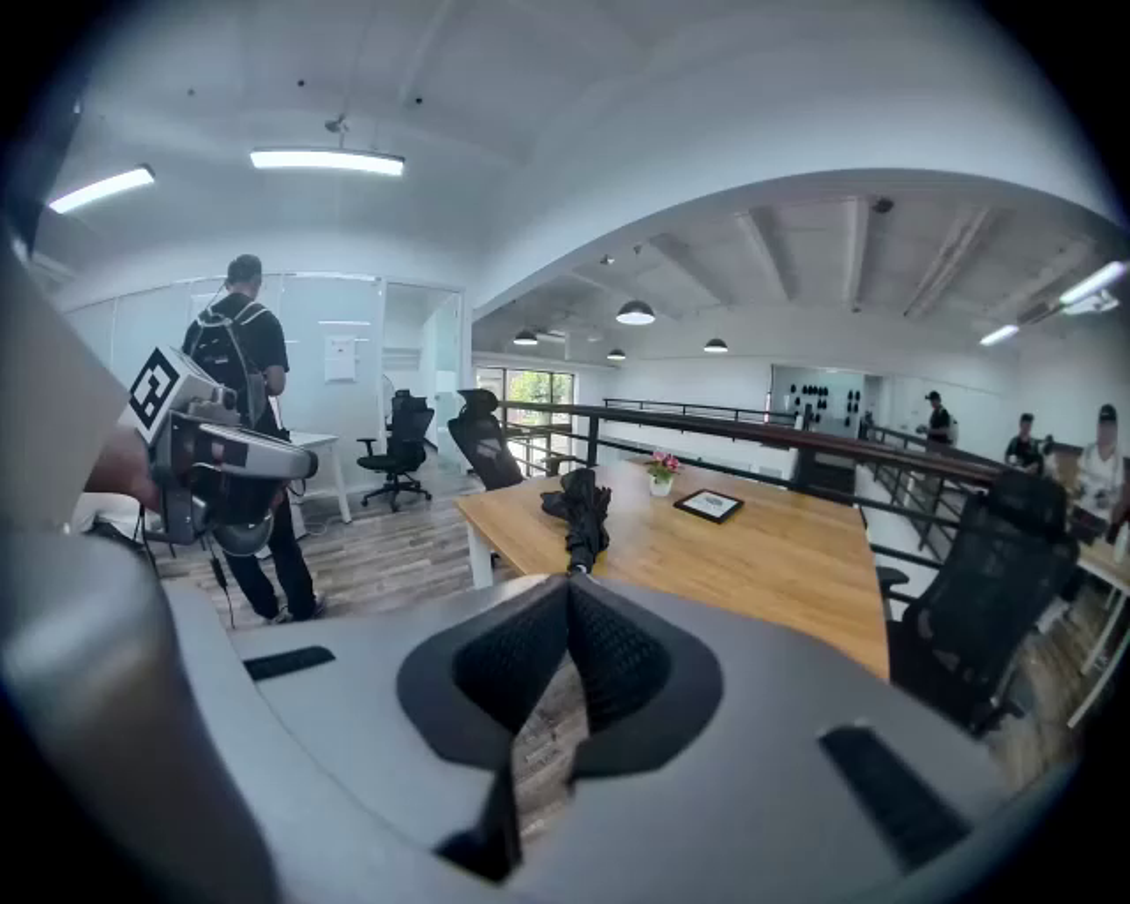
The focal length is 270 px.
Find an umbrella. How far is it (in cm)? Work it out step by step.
Location: (580, 509)
Endpoints: (566, 476), (600, 553)
Size in the image = √((600 − 566)² + (553 − 476)²) = 84 px
True size ≈ 18.5 cm
Depth = focal length × true size ÷ size in the image = 270 × 18.5 ÷ 84 = 59.5 cm
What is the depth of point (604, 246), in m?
1.610
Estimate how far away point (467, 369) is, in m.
3.153
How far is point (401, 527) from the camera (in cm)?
193.4
